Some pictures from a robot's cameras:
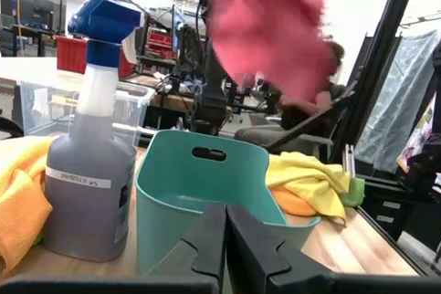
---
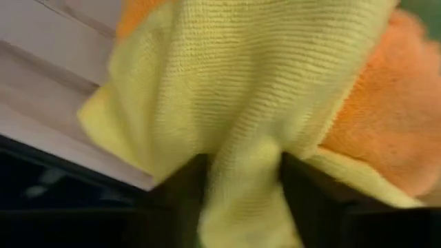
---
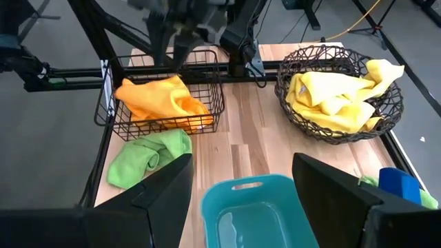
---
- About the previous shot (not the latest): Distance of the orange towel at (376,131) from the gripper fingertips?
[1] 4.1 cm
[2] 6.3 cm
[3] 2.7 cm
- 2
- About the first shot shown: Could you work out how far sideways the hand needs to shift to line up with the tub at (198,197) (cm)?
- left by 1.4 cm
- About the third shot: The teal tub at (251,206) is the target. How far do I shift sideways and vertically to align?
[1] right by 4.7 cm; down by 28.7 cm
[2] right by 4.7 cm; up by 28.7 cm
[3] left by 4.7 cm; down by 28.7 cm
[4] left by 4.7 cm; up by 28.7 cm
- 1
